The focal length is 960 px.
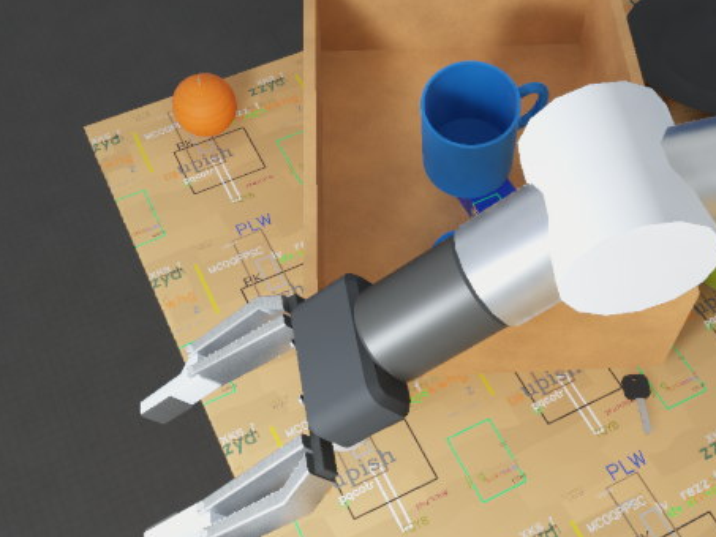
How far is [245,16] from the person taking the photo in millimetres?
2032

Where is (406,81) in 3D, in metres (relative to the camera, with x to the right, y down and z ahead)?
(0.052, -0.197, 1.005)

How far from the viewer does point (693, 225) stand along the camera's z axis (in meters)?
0.383

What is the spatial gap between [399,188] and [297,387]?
0.228 meters

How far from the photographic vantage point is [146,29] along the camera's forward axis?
6.618ft

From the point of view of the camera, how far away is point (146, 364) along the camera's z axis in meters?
1.591

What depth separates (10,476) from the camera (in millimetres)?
1493

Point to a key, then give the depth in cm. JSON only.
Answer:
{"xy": [639, 394], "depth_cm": 80.3}

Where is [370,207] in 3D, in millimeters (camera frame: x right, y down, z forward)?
(12, -58, 917)

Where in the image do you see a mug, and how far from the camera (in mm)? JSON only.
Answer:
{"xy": [473, 119], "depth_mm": 914}

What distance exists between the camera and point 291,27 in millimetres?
2012

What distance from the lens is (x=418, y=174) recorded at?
3.074 ft

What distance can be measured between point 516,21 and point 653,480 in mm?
496

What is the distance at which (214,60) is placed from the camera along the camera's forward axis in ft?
6.442
